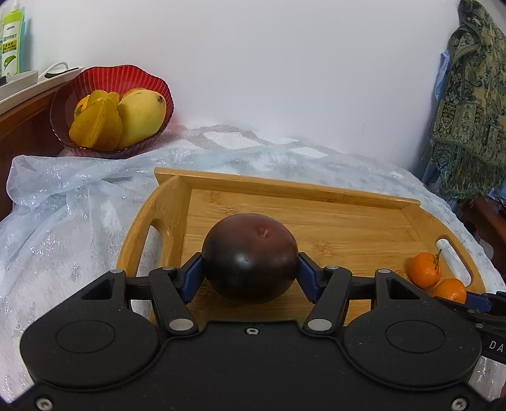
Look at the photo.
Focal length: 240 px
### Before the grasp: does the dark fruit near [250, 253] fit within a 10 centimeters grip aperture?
yep

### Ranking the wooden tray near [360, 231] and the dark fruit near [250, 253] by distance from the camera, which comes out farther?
the wooden tray

